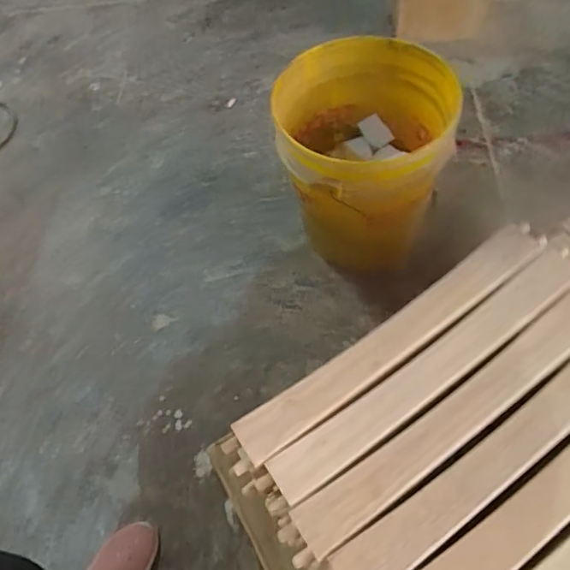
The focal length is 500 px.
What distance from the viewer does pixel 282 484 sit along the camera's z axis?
1.513ft

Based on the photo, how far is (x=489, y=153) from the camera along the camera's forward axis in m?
1.371

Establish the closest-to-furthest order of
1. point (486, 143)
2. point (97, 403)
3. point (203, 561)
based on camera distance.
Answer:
point (203, 561)
point (97, 403)
point (486, 143)

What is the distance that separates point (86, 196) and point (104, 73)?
19.53 inches

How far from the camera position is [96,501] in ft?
3.165

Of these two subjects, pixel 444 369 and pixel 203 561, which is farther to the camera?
pixel 203 561

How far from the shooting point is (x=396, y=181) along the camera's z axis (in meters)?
0.908

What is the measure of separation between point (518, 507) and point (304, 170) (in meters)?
0.643

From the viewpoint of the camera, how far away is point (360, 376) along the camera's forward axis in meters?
0.506

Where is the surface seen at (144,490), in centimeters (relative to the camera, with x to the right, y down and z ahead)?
(-26.8, 39.2, 95.9)

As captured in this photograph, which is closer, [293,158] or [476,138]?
[293,158]

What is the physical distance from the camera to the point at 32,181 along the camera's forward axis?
4.764 ft

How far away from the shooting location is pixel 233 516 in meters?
0.915

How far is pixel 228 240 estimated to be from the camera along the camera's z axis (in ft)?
4.129

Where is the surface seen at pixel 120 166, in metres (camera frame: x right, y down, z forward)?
(-0.456, -0.328, 1.394)

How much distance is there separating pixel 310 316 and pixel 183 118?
29.99 inches

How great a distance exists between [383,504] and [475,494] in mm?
80

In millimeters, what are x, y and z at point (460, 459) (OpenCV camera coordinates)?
(159, 157, 454)

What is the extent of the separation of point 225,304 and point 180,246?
0.664ft

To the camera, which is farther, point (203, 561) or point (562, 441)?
point (203, 561)

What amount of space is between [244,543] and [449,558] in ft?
1.891

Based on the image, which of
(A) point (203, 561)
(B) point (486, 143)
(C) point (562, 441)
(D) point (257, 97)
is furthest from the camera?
(D) point (257, 97)

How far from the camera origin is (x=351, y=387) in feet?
1.637
